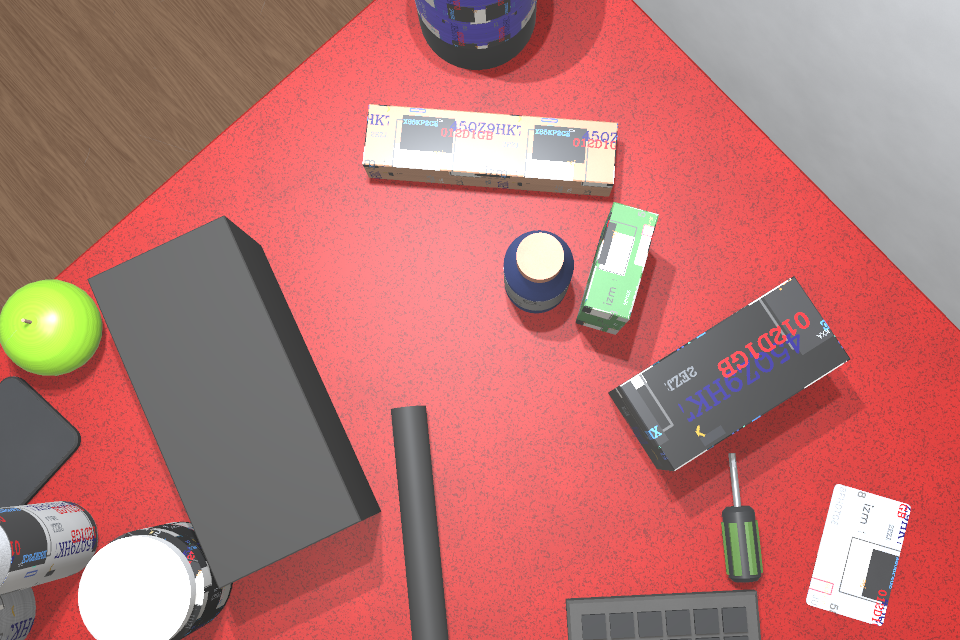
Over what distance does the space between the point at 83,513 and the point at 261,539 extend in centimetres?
17.0

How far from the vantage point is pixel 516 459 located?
717 mm

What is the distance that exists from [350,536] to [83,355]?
0.224 m

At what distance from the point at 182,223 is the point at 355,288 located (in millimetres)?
138

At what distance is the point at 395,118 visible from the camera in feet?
2.342

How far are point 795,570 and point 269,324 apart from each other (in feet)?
1.300

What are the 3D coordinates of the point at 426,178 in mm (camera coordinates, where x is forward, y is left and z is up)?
(733, 39, 103)

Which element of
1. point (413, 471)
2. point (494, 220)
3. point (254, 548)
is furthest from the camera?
point (494, 220)

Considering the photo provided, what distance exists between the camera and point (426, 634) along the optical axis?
0.679 metres

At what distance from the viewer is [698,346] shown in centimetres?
64.6

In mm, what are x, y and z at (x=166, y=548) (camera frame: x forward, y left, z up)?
(625, 194, -141)

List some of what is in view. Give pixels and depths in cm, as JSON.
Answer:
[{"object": "box", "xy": [617, 268], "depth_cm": 64.4}]

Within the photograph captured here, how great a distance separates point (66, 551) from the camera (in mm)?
664

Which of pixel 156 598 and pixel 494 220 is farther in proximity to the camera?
pixel 494 220

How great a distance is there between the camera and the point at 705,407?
0.641 metres

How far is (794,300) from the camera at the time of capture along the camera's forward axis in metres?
0.648

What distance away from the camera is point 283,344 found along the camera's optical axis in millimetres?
638
